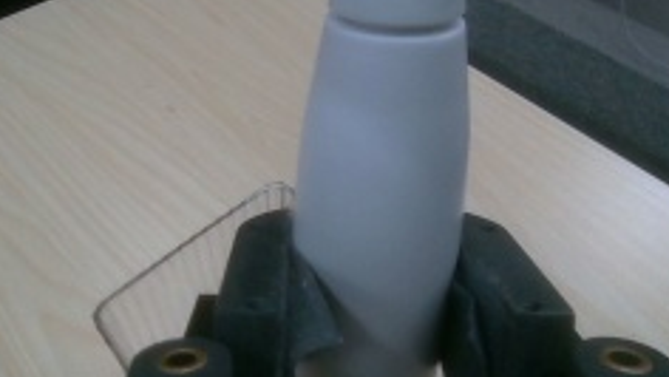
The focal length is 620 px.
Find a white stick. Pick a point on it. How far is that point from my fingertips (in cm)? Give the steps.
Where the fingertips would meet: pixel (356, 254), depth ~ 11.2 cm
White stick: pixel (386, 117), depth ~ 7.7 cm
Ahead = object depth - fingertip depth = 7.7 - 11.2 = -3.5 cm
Right of the fingertips ~ 0.1 cm
Down from the fingertips ~ -1.9 cm
Total distance = sqrt(ahead**2 + right**2 + down**2) = sqrt((-3.5)**2 + 0.1**2 + (-1.9)**2) = 4.0 cm
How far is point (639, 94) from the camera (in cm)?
144.0
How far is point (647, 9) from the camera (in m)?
1.636
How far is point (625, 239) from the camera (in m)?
0.381
